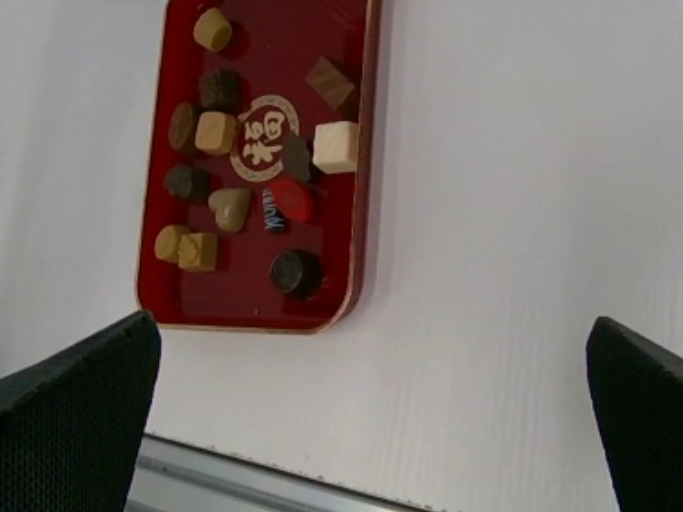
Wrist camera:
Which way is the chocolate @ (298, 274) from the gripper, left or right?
Left.

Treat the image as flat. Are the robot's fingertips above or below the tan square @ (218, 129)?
Below.

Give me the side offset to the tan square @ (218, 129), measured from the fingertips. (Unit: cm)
Left 10.2 cm.

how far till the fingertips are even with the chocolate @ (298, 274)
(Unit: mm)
160 mm.

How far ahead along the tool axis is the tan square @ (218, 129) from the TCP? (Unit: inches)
10.3 in.

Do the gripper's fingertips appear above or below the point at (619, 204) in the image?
Below.

